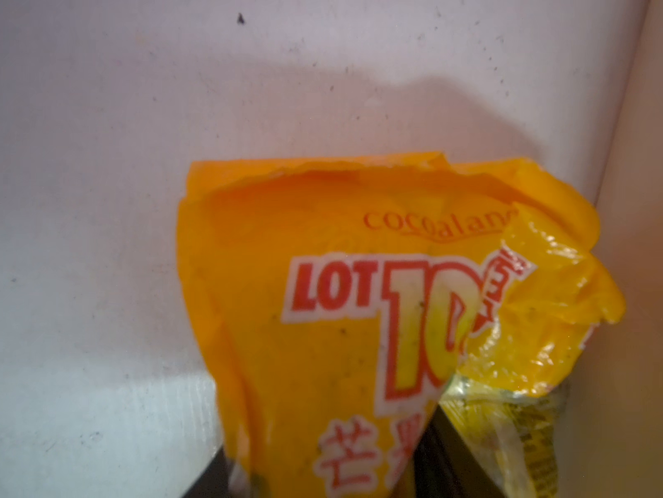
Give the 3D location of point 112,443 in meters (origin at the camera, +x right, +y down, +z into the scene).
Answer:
(-0.082, 0.068, 0.106)

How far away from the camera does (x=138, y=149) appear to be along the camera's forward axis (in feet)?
0.290

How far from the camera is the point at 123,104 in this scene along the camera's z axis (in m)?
0.085

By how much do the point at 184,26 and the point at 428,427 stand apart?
0.123 m

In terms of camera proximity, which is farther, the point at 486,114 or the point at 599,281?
the point at 486,114

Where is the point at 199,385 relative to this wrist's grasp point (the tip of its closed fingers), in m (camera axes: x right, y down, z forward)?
(-0.051, 0.000, 0.013)

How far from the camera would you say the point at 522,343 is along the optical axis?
8.2 cm

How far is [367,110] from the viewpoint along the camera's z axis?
0.095m

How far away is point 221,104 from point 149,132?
0.024 m

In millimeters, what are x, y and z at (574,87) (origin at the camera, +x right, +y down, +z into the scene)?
(93, -58, 104)

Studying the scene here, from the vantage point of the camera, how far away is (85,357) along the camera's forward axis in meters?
0.098

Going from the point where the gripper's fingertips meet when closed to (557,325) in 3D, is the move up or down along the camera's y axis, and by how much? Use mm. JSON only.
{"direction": "up", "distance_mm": 28}

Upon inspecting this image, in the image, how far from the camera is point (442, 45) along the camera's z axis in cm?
9.4

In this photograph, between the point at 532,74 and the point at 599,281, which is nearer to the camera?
the point at 599,281

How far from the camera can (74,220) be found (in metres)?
0.090

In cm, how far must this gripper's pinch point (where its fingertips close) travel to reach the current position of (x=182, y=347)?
5.9

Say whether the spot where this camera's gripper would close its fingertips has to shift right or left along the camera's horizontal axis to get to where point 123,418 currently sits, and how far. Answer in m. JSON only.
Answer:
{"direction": "left", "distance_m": 0.078}

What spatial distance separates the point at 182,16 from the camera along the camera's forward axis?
0.083 metres

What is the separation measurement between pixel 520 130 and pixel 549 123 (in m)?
0.012

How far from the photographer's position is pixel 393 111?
3.80 inches

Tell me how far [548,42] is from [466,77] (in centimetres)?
3.4

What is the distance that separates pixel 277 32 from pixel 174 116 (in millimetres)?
41

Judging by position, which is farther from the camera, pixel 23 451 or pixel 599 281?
pixel 23 451

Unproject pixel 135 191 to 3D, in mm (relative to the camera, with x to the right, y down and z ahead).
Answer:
(-63, -17, 91)
